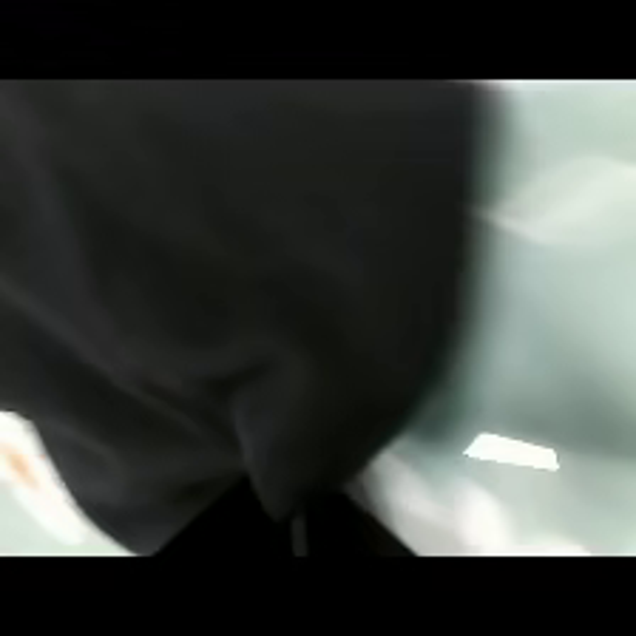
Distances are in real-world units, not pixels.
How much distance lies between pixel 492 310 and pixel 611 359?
0.02m

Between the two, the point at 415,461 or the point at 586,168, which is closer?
the point at 586,168

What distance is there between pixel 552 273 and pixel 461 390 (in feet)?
0.12

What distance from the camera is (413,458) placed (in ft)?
0.54

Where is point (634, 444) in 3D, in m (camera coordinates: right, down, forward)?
(0.067, 0.017, 0.122)

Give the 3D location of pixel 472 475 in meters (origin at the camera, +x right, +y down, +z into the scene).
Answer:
(0.047, 0.029, 0.154)

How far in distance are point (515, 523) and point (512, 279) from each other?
0.06 metres

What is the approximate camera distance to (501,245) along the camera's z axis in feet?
0.40

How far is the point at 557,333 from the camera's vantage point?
4.78 inches

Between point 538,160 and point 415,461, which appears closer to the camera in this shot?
point 538,160

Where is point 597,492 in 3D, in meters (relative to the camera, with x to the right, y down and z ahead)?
(0.065, 0.028, 0.133)

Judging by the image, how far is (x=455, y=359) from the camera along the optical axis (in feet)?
0.47

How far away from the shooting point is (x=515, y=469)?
14.5 cm

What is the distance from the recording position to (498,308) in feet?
0.42

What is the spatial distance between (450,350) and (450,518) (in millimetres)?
51

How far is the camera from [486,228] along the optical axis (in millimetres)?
121

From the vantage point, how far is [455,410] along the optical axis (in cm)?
14.8

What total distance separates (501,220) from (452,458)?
62 millimetres

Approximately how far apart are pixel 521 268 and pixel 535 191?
0.58 inches

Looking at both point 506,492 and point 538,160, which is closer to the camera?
point 538,160

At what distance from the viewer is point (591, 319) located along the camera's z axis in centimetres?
11.5
